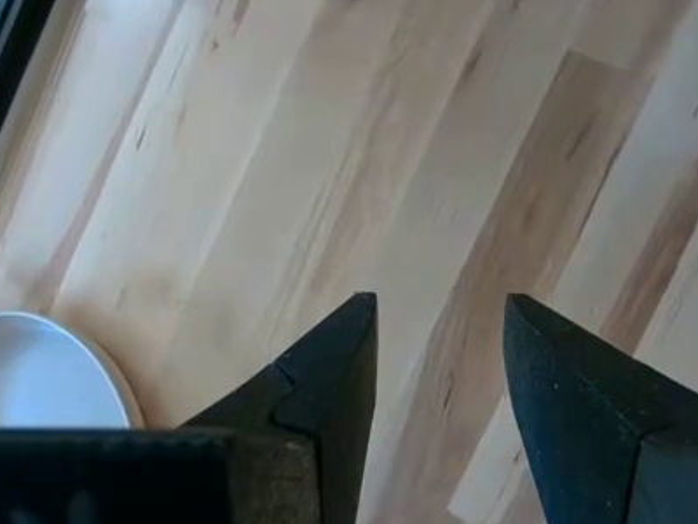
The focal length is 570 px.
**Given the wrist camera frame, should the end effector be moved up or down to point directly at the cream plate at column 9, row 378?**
down

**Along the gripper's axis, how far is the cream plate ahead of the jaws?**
around 20.6 cm

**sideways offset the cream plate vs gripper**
left: 25.9 cm

